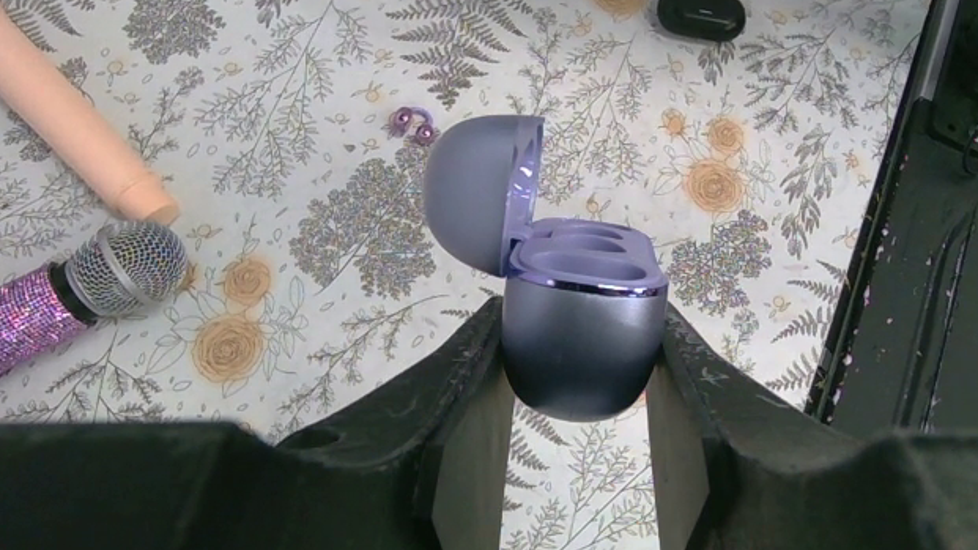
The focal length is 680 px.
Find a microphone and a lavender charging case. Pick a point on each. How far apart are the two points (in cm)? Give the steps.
Microphone: at (120, 276), depth ≈ 35.7 cm
Lavender charging case: at (578, 268), depth ≈ 11.3 cm
Gap in the image plane ≈ 24.8 cm
Depth gap = 35.7 - 11.3 = 24.4 cm
Straight-line distance = √(gap in the image plane² + depth gap²) = √(24.8² + 24.4²) = 34.8 cm
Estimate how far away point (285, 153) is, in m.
0.442
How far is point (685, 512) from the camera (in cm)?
9.3
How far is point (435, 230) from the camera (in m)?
0.114
